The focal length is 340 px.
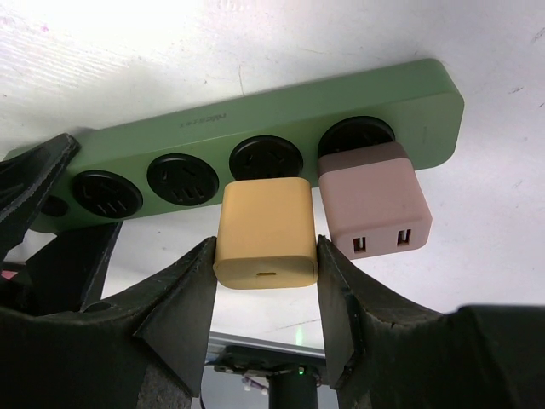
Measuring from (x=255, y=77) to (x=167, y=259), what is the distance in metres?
0.175

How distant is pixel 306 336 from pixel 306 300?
0.085m

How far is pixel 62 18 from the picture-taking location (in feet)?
0.477

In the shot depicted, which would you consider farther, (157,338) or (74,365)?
(157,338)

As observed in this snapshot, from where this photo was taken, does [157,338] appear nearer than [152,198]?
Yes

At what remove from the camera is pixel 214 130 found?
16.0 cm

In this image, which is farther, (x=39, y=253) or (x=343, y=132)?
(x=39, y=253)

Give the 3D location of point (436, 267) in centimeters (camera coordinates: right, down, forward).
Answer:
(13.6, 5.6, 28.8)

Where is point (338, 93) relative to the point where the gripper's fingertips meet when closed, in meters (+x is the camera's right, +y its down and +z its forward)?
(0.033, -0.069, 0.007)

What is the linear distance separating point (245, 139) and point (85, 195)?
9.5 cm

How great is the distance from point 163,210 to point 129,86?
0.223ft

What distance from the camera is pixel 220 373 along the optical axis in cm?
47.6

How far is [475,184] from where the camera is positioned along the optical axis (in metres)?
0.217

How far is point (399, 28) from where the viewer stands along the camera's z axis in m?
0.149

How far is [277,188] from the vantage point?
0.142 metres

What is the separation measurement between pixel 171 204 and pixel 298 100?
90mm

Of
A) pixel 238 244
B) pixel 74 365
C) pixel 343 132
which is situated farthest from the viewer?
pixel 343 132

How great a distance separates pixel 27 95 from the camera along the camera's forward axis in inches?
6.75

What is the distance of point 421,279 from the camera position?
302 mm

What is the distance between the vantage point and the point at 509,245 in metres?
0.266

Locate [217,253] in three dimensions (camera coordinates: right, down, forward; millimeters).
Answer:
(-24, 20, 131)

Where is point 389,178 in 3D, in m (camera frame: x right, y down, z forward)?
(0.047, -0.010, 0.143)

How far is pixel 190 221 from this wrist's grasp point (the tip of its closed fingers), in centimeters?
11.1

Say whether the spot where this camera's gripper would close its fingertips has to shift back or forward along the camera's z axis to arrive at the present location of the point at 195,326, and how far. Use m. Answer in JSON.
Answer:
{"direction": "back", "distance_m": 0.044}

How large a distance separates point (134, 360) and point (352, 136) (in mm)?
124

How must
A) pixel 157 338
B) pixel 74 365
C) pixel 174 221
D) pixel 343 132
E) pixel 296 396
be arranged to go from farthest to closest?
pixel 296 396 → pixel 174 221 → pixel 343 132 → pixel 157 338 → pixel 74 365

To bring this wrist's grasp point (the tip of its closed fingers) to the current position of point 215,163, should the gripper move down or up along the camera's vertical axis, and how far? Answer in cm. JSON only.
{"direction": "up", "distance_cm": 3.8}
